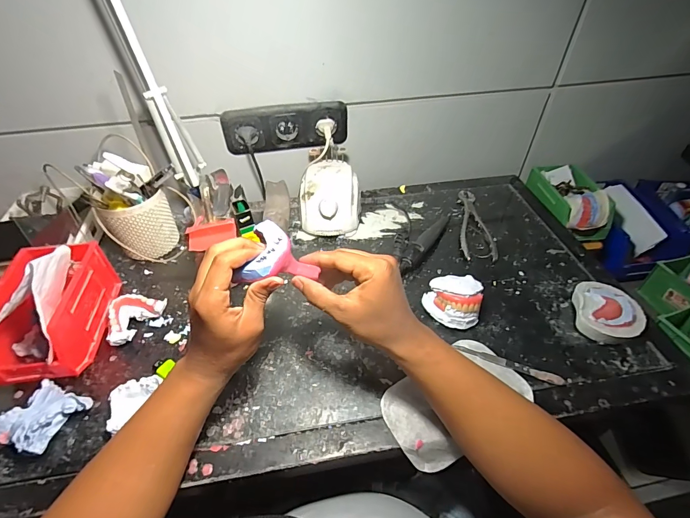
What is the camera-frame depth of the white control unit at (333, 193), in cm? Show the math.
Edge pixels: (329, 159), (329, 236)
Actual span across the line of sight ≈ 14.0 cm
Span in pixels = 236 - 159 = 77 px
Focal length ≈ 360 px
Distance from the camera = focal length · actual span / span in pixels = 360 · 14.0 / 77 = 65.5 cm
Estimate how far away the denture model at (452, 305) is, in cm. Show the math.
Edge pixels: (421, 302), (482, 302)
Actual span across the line of sight ≈ 8.5 cm
Span in pixels = 482 - 421 = 61 px
Distance from the camera = focal length · actual span / span in pixels = 360 · 8.5 / 61 = 50.2 cm
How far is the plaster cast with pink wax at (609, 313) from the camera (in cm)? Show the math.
Edge pixels: (574, 319), (647, 320)
Actual span across the line of sight ≈ 10.1 cm
Span in pixels = √((647 - 574)² + (320 - 319)²) = 73 px
Distance from the camera = focal length · actual span / span in pixels = 360 · 10.1 / 73 = 49.8 cm
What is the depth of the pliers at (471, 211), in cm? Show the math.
Edge pixels: (460, 190), (493, 262)
Actual span across the line of sight ≈ 14.6 cm
Span in pixels = √((493 - 460)² + (262 - 190)²) = 79 px
Distance from the camera = focal length · actual span / span in pixels = 360 · 14.6 / 79 = 66.5 cm
